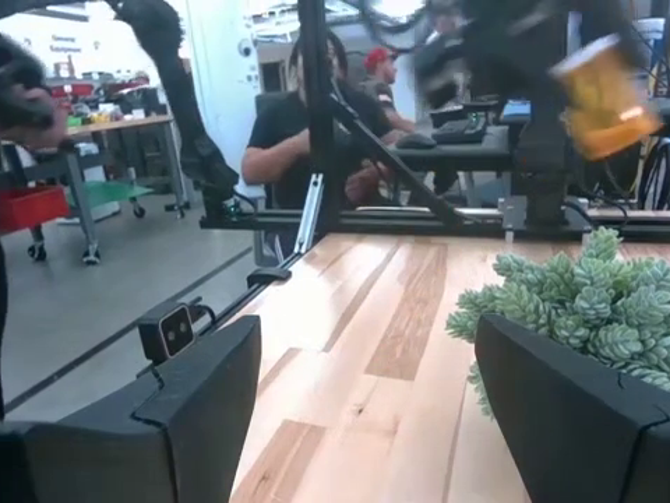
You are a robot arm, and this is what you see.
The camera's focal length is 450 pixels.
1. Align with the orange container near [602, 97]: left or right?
From what I can see, right.
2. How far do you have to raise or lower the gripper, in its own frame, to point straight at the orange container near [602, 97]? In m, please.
It's 0.049 m up.
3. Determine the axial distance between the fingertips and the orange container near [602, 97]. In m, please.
0.202 m in the pointing direction.
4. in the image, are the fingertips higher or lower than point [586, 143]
In the image, the fingertips appear lower than point [586, 143].
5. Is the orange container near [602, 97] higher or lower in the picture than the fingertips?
The orange container near [602, 97] is higher in the picture.
